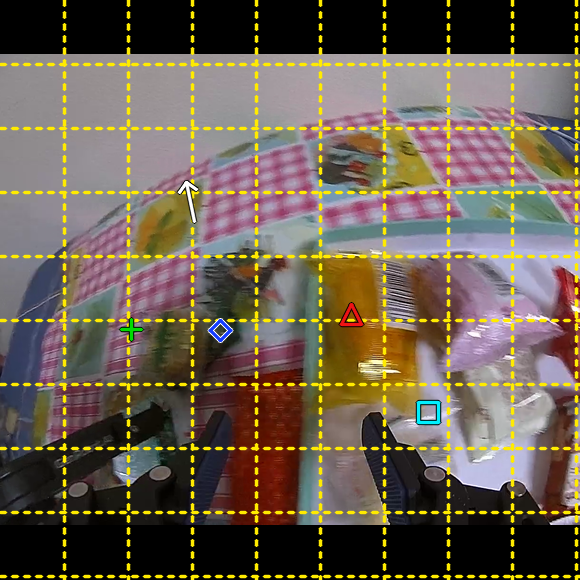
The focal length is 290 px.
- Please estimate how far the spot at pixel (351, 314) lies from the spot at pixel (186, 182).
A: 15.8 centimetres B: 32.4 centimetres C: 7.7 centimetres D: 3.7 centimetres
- B
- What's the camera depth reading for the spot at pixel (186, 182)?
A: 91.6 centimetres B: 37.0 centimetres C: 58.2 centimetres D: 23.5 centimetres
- B
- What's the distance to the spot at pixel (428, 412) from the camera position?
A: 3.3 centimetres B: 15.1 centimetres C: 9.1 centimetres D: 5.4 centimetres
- B
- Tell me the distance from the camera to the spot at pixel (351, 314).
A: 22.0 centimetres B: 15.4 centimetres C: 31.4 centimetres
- B
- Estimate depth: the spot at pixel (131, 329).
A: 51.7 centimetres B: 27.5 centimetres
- B
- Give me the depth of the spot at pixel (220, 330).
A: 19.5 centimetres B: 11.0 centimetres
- A
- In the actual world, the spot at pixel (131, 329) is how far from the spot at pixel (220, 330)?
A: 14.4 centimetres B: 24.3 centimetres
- A
